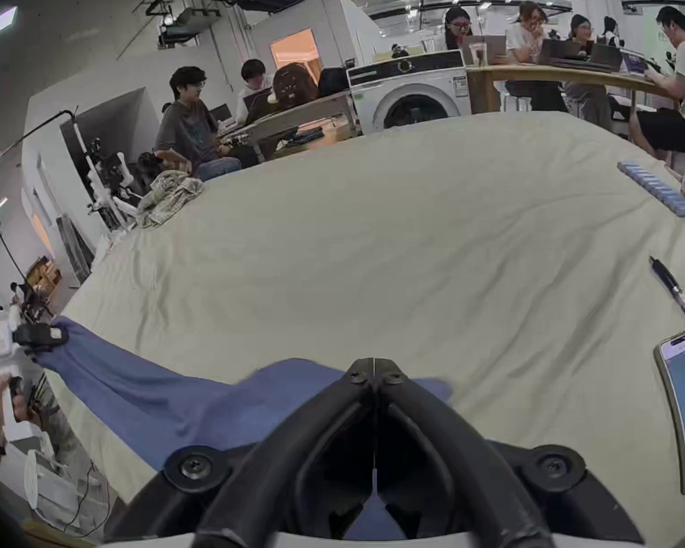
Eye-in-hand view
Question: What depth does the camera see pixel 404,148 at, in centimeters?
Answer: Approximately 62.8 cm.

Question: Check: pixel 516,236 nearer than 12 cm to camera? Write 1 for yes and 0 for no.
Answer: 0

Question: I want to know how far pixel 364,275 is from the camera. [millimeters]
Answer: Approximately 308 mm.

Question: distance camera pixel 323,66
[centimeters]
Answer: Approximately 458.7 cm.

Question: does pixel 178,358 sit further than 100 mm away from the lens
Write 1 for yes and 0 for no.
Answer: 1

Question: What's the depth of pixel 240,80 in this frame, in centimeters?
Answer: Approximately 450.8 cm.

